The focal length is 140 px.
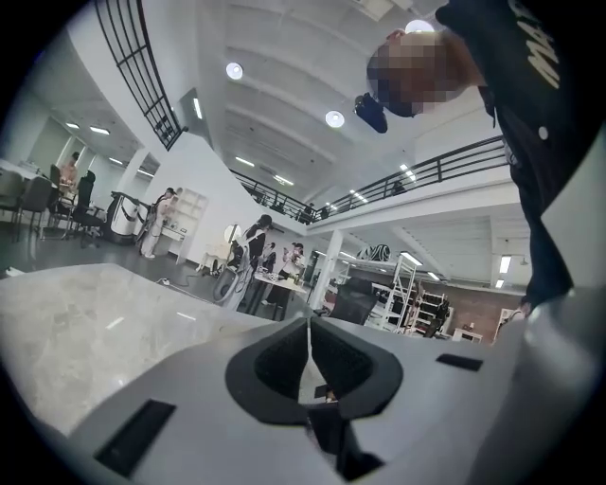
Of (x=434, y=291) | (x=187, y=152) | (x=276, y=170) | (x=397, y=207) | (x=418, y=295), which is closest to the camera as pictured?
(x=418, y=295)

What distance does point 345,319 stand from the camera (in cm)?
158.4

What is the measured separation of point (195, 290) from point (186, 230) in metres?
2.02

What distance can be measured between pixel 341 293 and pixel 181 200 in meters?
4.39

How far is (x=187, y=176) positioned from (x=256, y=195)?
2838 millimetres

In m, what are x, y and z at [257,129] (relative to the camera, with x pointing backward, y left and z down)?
(-5.141, 2.210, -5.159)

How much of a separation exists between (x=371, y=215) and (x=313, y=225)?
276.0 cm

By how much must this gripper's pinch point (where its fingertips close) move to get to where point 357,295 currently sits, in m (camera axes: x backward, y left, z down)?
(-1.540, -0.615, 0.564)

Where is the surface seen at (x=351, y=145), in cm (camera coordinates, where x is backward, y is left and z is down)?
(-475.5, -174.6, -387.6)

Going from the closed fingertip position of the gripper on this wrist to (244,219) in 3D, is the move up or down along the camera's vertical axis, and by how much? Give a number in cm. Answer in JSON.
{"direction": "up", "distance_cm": 81.0}

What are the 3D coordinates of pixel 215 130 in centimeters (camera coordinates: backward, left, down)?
(-462.5, 401.2, -505.3)

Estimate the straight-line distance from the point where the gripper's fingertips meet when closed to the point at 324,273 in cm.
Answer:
370.8

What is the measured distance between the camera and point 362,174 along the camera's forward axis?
5.89 m

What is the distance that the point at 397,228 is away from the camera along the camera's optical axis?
288.6 centimetres

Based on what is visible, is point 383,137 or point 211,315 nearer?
point 211,315

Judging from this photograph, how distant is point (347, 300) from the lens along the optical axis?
1672 mm

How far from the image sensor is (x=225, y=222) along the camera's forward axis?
3673 mm

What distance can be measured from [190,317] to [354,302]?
1.64 metres

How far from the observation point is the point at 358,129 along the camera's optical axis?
13.154 feet

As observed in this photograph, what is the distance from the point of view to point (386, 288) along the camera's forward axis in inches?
82.19

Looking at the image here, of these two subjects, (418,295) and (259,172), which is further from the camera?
(259,172)

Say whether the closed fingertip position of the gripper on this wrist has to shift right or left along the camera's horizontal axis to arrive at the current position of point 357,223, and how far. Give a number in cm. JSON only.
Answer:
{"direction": "right", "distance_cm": 119.7}

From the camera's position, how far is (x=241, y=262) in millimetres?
1617

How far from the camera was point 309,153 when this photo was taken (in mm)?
5858

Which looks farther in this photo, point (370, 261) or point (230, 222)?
point (230, 222)

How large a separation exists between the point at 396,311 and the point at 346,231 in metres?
2.29

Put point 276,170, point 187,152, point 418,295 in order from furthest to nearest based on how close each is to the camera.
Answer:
point 276,170
point 187,152
point 418,295
